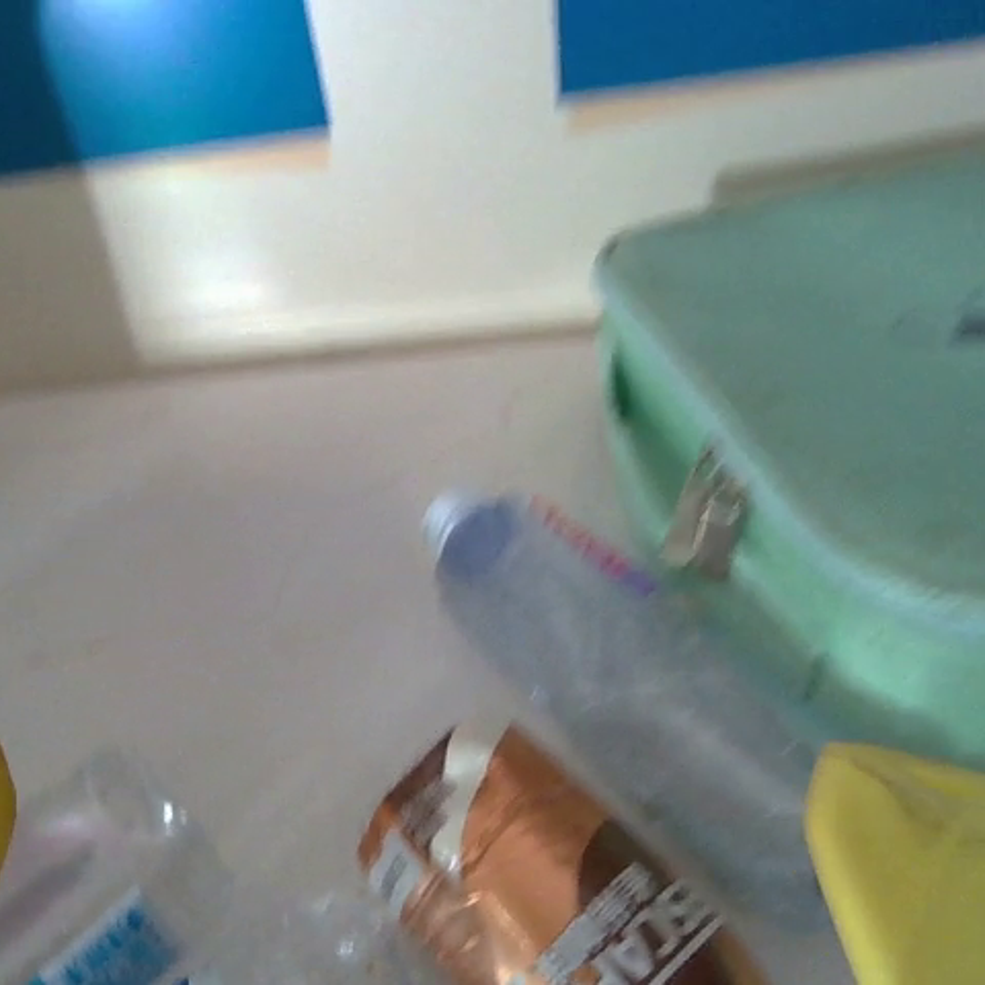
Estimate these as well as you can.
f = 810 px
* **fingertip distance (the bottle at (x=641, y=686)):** 16 centimeters
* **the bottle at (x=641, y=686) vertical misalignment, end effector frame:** down by 8 centimeters
